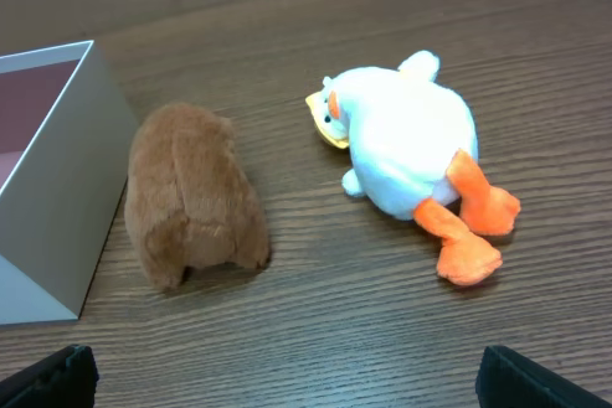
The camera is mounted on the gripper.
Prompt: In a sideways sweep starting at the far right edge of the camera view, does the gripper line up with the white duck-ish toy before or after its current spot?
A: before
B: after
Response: A

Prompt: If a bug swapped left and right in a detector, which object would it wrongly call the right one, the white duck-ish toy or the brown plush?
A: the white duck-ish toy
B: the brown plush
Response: B

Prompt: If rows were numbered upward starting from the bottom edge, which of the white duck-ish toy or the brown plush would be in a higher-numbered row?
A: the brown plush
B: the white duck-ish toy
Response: B

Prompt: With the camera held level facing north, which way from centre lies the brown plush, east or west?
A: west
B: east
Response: A

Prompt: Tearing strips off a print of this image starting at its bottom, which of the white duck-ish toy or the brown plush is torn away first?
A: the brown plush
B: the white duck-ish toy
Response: A

